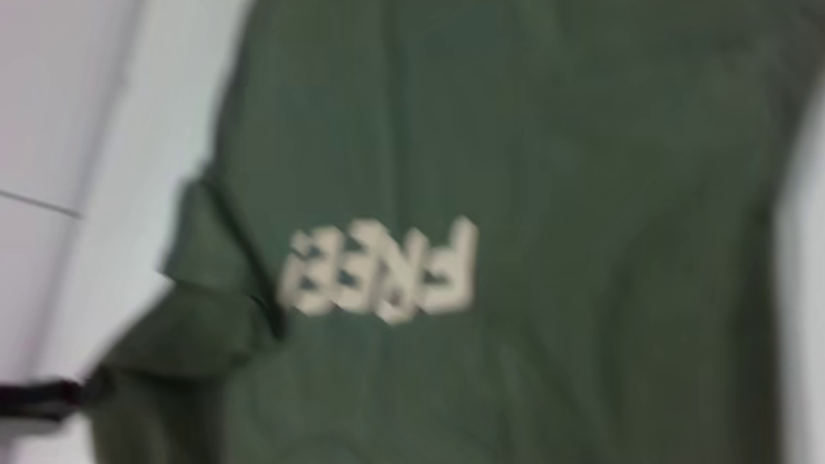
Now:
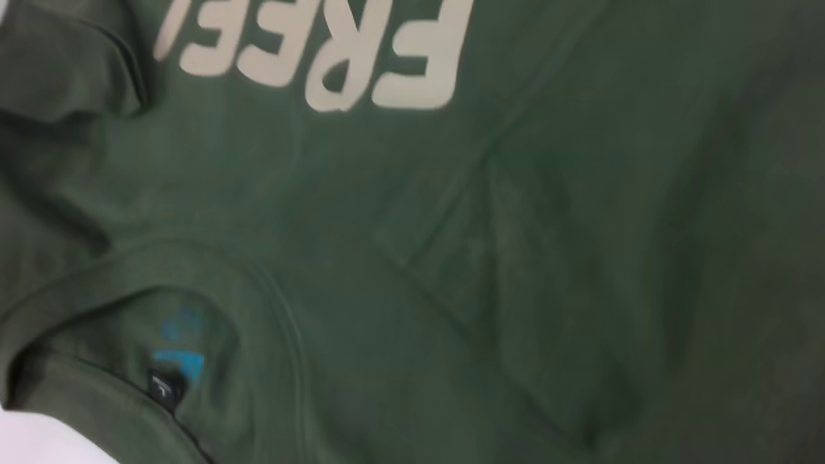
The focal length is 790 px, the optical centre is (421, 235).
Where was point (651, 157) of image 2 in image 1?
[590, 317]
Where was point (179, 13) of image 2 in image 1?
[292, 272]
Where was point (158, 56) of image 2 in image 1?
[283, 305]
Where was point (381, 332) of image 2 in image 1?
out of view
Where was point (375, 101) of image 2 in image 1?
[424, 309]
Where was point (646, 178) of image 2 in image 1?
[590, 332]
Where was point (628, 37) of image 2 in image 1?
[563, 240]
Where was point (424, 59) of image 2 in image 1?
[449, 276]
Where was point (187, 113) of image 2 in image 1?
[305, 341]
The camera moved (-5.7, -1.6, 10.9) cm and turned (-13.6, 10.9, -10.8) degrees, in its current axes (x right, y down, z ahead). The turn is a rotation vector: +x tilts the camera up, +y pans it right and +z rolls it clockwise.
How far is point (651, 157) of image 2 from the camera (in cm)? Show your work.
Match in image 1: (590, 317)
Lens distortion: small
Corrected for the turn = (590, 317) rotated by (13.6, -10.9, 10.8) degrees = (437, 145)
Disparity in x = 437 − 651 = -214 px
Pixels from centre = 437 − 421 = 16 px
Depth = (focal length × move right − pixels from centre × move ahead) ÷ disparity = (790 × (-5.7) − 16 × 10.9) ÷ (-214) = (-4503 − 174.4) ÷ (-214) = -4677.4 ÷ (-214) = 21.9 cm
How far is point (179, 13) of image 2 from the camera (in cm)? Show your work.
Match in image 1: (292, 272)
Lens distortion: small
Corrected for the turn = (292, 272) rotated by (13.6, -10.9, 10.8) degrees = (140, 38)
Disparity in x = 140 − 179 = -39 px
Pixels from centre = 140 − 421 = -281 px
Depth = (focal length × move right − pixels from centre × move ahead) ÷ disparity = (790 × (-5.7) − (-281) × 10.9) ÷ (-39) = (-4503 − (-3062.9)) ÷ (-39) = -1440.1 ÷ (-39) = 36.9 cm
